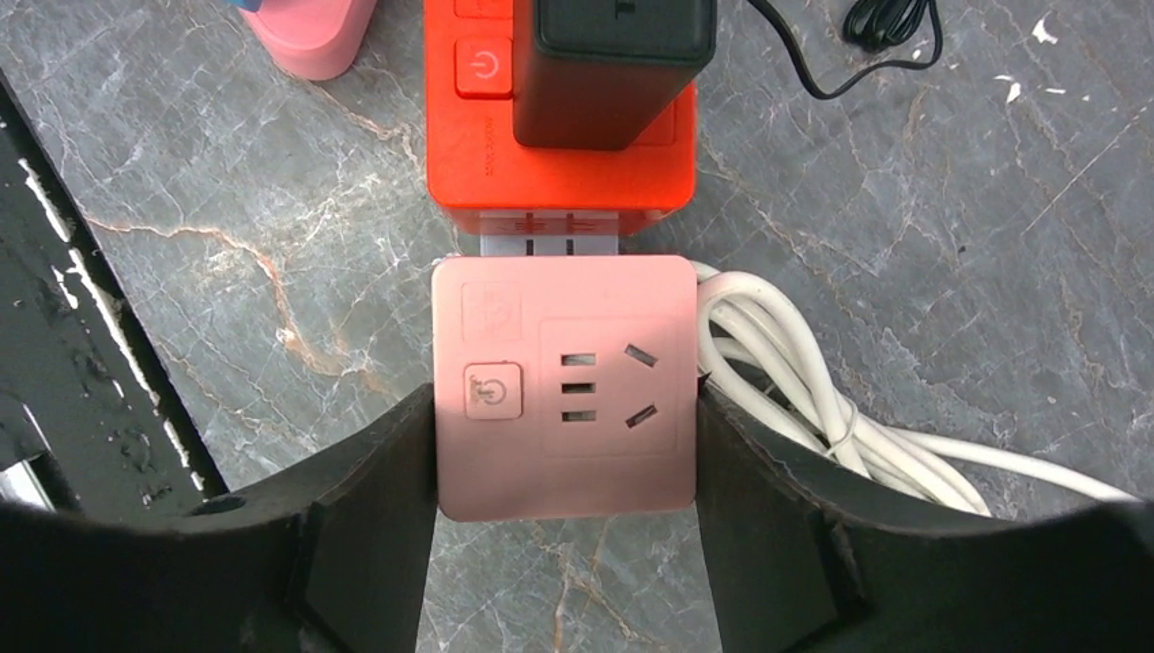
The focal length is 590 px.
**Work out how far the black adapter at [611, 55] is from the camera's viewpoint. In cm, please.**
~8.0 centimeters

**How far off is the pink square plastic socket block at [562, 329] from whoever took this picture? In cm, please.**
~12.9 centimeters

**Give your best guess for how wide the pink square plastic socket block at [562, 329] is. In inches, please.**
~2.3 inches

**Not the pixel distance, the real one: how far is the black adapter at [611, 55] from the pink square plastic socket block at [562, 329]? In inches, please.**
~2.5 inches

